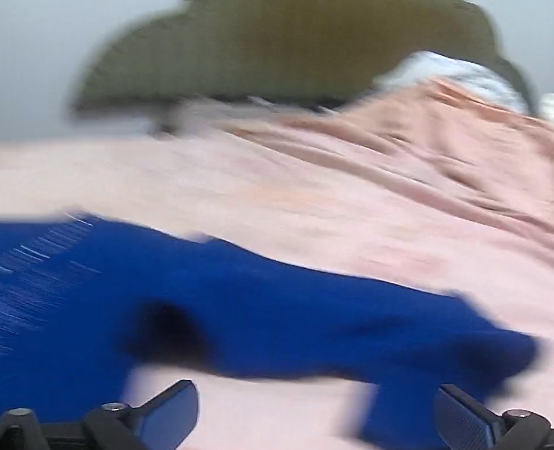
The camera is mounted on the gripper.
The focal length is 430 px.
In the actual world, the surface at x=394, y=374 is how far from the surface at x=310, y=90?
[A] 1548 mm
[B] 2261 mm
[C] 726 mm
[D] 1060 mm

[A] 1548 mm

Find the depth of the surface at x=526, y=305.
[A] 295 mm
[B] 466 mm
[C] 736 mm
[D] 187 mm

[A] 295 mm

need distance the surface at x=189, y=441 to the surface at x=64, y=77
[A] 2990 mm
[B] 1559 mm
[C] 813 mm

[B] 1559 mm

